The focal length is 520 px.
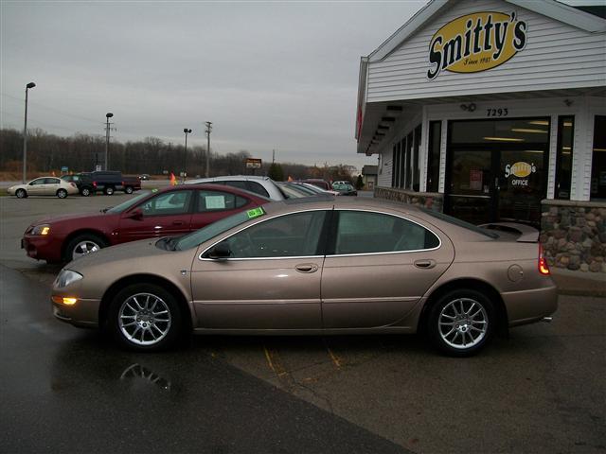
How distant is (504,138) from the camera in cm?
1055

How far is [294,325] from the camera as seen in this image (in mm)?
4672

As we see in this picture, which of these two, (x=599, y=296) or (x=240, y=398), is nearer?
(x=240, y=398)

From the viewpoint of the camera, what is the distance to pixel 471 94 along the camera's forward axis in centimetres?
980

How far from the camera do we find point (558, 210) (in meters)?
9.46

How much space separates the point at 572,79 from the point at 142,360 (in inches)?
316

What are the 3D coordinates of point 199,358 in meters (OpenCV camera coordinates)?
(-0.93, 1.18, 4.70)

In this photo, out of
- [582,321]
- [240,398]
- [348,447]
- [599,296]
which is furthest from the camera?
[599,296]

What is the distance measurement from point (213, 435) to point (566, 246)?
8031 mm

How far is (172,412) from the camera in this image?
12.0 ft

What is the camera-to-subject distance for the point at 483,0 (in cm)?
961

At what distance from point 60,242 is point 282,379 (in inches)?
219

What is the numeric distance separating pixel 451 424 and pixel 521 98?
831 cm

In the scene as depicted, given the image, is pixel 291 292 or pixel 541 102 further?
pixel 541 102

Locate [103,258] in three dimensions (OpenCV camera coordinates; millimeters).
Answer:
(-1888, 300, 4961)

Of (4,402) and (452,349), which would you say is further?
(452,349)

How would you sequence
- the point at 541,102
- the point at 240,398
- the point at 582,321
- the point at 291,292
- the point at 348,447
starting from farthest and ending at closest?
the point at 541,102
the point at 582,321
the point at 291,292
the point at 240,398
the point at 348,447

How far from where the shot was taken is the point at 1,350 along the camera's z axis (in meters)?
4.82

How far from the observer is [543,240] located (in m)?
9.55

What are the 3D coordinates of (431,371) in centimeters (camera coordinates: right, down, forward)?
(110, 124, 450)

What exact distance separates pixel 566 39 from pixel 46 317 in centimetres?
886

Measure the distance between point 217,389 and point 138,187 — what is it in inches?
1938

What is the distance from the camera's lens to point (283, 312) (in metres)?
4.61
